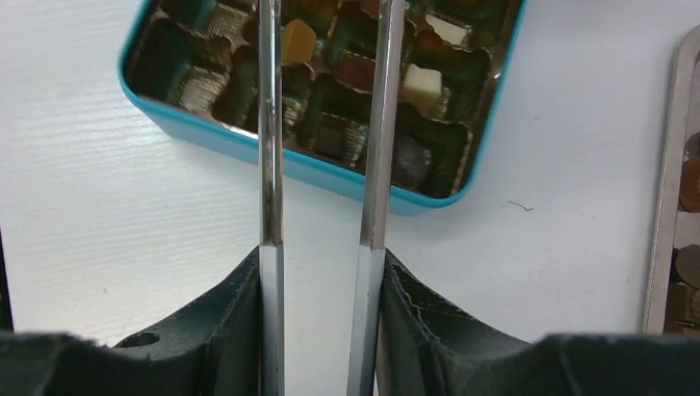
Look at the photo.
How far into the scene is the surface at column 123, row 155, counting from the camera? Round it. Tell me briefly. 26cm or so.
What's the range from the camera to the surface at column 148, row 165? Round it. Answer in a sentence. I'd estimate 26cm.
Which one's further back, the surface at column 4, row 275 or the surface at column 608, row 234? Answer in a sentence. The surface at column 608, row 234, it's more distant.
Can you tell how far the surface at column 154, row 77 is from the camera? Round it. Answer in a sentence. It's about 22cm away.
